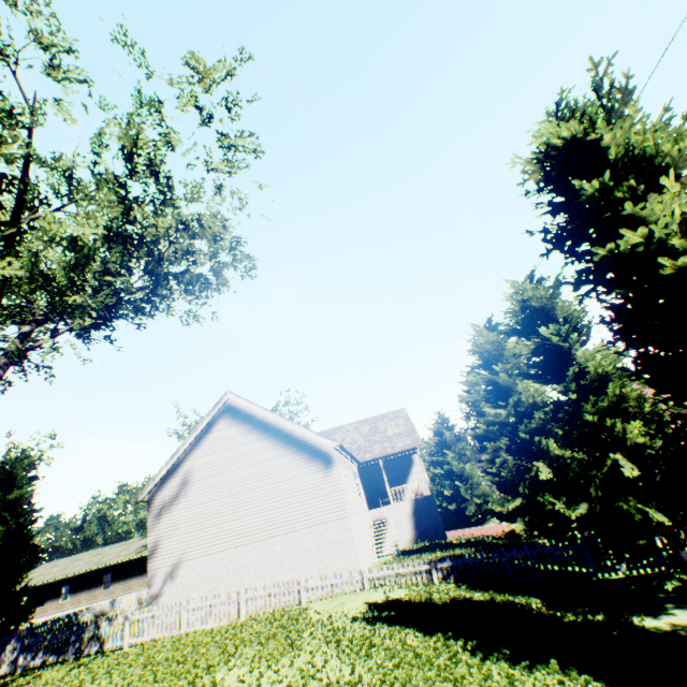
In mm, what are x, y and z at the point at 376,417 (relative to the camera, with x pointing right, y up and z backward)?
(3145, -7064, -33000)

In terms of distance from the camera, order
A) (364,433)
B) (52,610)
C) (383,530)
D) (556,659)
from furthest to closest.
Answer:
(52,610) → (364,433) → (383,530) → (556,659)

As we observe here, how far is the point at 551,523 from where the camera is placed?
44.7 feet

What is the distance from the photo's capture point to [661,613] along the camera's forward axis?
8625 millimetres

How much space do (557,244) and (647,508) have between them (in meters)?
7.35

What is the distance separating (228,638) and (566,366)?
48.1ft

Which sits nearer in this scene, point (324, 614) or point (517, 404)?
point (324, 614)

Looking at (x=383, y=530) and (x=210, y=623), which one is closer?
(x=210, y=623)

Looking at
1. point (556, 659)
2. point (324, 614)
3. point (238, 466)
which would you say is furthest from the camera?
point (238, 466)

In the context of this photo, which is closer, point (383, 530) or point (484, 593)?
point (484, 593)

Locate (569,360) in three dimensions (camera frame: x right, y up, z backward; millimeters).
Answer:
(7950, -585, -12086)

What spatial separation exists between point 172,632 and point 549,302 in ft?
65.0

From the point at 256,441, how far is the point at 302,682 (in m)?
12.3

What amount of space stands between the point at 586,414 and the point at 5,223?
21.6 meters

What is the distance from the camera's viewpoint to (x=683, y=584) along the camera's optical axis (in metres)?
9.94

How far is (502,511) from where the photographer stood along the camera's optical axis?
1952 cm

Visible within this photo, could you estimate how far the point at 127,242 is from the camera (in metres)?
13.9

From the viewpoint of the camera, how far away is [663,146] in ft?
22.4

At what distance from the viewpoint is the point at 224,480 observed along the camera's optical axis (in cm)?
1800

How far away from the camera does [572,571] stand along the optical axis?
11781 mm

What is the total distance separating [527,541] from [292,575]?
11.9 m

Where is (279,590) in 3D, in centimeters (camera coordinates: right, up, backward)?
(-260, -1007, -1398)

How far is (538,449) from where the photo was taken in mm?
15219
